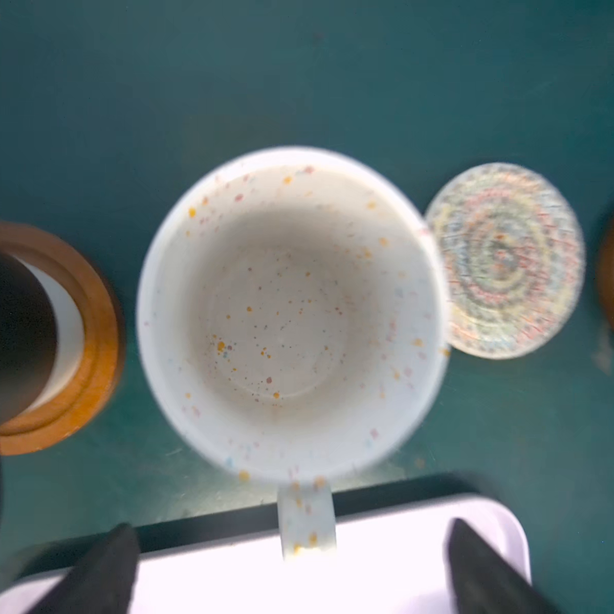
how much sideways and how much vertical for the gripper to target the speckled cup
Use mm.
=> 3 mm to the right and 18 mm up to line up with the speckled cup.
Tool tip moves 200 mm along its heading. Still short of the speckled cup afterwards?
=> No.
